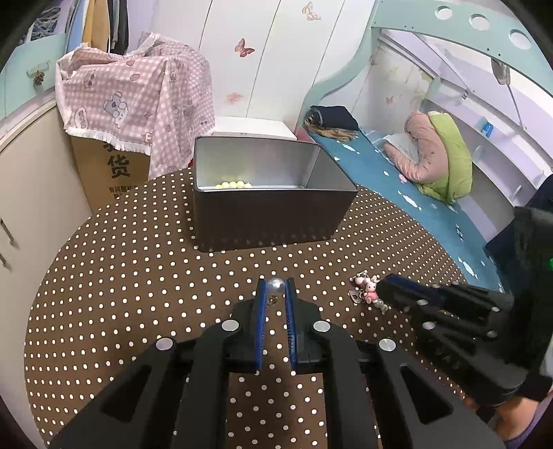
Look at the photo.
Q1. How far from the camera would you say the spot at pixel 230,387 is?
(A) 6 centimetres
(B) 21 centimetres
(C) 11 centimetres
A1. (C) 11 centimetres

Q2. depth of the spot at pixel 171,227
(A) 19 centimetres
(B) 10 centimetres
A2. (A) 19 centimetres

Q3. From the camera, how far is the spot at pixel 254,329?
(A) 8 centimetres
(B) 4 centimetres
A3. (A) 8 centimetres

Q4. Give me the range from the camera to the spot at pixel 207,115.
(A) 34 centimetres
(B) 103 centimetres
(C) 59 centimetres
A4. (B) 103 centimetres

